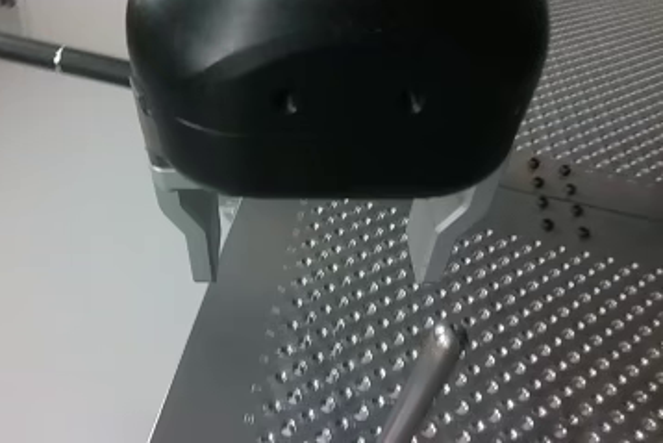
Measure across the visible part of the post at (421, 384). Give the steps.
Real size ≈ 1.0 cm
Opposite edges: (409, 378), (437, 392)
Size in the image = √((437 - 409)² + (392 - 378)²) = 31 px
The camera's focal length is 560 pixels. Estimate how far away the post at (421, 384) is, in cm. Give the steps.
Depth = focal length · real size / size in the image = 560 · 1.0 / 31 = 18.1 cm
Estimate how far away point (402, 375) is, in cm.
35.5
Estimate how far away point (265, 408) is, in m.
0.33
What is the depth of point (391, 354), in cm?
36.5
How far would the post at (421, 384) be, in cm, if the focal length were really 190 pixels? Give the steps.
Depth = focal length · real size / size in the image = 190 · 1.0 / 31 = 6.1 cm
